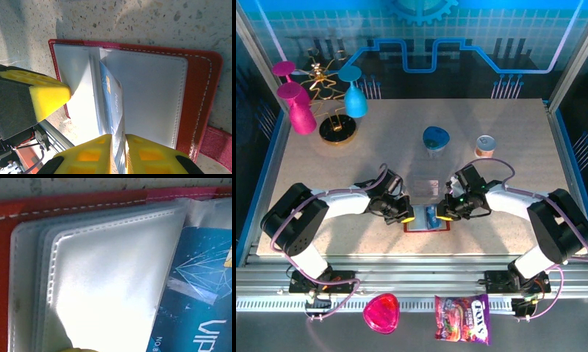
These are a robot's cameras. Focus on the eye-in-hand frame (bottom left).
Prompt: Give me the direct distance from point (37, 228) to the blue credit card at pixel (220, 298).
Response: roughly 0.093 metres

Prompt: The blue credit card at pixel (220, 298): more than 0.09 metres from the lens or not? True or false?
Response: True.

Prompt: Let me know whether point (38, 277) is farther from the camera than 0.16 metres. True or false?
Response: False.

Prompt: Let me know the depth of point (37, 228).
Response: Its depth is about 0.063 metres.

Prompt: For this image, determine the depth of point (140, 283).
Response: Depth: 0.099 metres.

